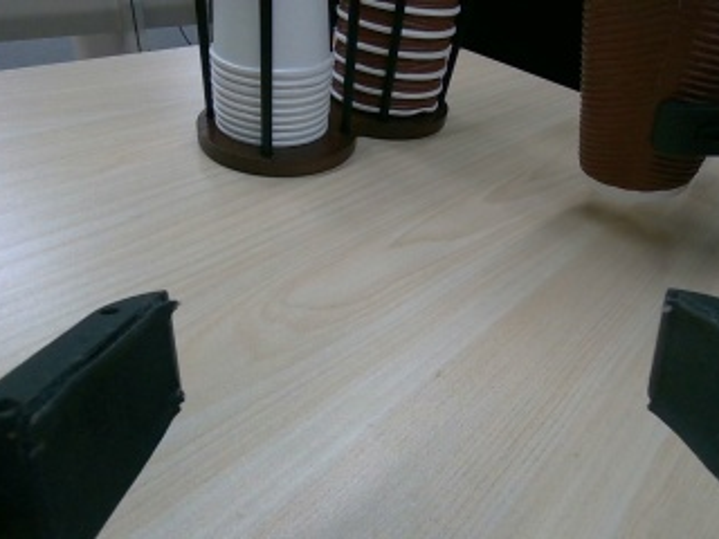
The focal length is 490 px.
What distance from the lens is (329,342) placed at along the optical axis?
20.4 cm

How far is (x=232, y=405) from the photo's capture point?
0.176 meters

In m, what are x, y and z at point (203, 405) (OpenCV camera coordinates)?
(-0.055, 0.048, 0.174)

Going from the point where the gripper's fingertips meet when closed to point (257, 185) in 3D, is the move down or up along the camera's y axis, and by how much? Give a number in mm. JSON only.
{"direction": "up", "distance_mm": 57}

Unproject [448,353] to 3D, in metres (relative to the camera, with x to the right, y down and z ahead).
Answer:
(0.038, 0.036, 0.206)

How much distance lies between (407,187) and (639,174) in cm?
13.1

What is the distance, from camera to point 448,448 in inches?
6.77

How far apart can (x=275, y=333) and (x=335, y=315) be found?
0.028m

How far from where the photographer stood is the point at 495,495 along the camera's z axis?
0.160 meters

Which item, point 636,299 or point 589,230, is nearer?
point 636,299

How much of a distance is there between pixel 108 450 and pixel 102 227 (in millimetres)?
202

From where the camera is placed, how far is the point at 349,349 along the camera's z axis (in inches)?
7.96

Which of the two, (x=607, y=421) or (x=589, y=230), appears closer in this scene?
(x=607, y=421)

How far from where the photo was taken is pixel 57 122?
32.4cm

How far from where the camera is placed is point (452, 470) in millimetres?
166

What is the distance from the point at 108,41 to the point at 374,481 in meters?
1.712

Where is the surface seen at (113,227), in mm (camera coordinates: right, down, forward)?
(-123, -21, 246)

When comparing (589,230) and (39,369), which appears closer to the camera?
(39,369)

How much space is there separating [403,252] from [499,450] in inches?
4.53

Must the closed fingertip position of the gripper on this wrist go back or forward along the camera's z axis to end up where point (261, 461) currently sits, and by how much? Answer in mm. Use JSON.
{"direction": "forward", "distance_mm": 49}

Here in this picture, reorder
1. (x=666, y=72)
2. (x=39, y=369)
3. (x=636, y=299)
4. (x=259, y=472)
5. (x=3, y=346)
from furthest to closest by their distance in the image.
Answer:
(x=636, y=299)
(x=666, y=72)
(x=3, y=346)
(x=259, y=472)
(x=39, y=369)

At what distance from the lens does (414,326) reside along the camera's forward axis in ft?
0.709

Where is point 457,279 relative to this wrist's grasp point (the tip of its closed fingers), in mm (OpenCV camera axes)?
(36, -1, 132)

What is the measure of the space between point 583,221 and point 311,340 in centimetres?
19.9

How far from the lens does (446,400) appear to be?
7.39 inches

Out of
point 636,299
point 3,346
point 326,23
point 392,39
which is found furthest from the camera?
point 392,39

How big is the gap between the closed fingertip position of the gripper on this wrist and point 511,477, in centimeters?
9.3
